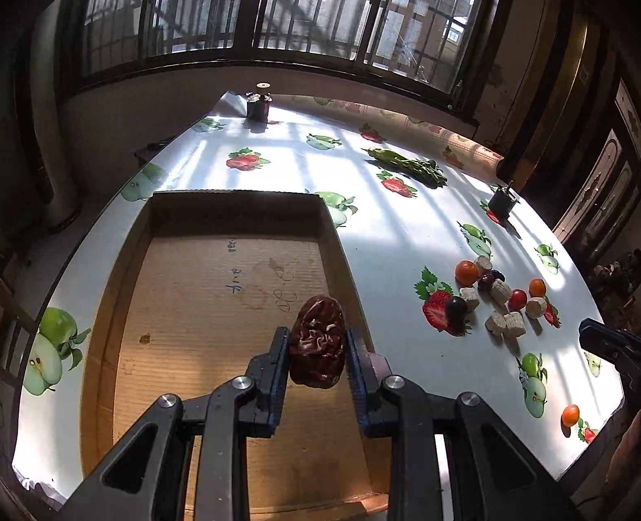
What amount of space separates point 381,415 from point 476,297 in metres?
0.230

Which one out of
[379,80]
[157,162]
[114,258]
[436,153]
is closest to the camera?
[114,258]

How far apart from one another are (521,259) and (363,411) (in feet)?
1.551

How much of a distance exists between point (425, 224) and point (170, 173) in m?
0.388

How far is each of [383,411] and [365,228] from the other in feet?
0.848

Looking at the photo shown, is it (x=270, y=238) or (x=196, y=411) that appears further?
(x=270, y=238)

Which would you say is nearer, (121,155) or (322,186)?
(322,186)

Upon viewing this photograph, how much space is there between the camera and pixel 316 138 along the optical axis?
1.622ft

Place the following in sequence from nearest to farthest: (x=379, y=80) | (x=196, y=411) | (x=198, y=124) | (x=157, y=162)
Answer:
(x=196, y=411) < (x=157, y=162) < (x=198, y=124) < (x=379, y=80)

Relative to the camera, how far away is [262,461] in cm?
12.3

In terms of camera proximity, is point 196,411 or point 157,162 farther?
point 157,162

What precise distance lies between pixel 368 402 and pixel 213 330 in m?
0.148

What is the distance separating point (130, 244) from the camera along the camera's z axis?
0.186 m

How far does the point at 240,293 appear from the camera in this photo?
8.20 inches

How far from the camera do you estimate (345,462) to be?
0.133m

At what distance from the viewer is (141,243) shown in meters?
0.207

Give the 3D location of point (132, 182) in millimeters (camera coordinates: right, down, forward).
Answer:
(-245, -105, 251)

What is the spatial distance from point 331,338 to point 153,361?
144 millimetres

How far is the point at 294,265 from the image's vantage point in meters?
0.243

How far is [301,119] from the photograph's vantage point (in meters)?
0.564

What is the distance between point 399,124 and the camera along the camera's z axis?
1.928ft

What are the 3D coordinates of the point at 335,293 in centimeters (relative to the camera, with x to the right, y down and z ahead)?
(1.3, 2.9, 22.1)

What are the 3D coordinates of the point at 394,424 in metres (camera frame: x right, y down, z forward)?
(0.024, 0.052, 0.065)
